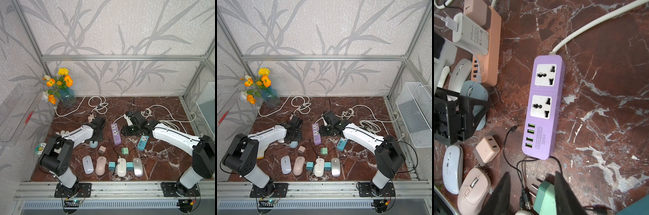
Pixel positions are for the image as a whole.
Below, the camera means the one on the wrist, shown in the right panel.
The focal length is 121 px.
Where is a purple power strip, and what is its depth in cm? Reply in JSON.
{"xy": [543, 111], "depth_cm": 19.8}
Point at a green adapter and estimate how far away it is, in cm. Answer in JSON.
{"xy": [545, 197], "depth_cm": 19.0}
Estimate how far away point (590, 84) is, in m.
0.20
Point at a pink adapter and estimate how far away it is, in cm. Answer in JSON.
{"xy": [486, 148], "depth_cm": 24.7}
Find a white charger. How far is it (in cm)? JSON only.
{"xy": [470, 35], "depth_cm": 21.9}
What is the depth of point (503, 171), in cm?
25.8
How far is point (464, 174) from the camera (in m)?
0.30
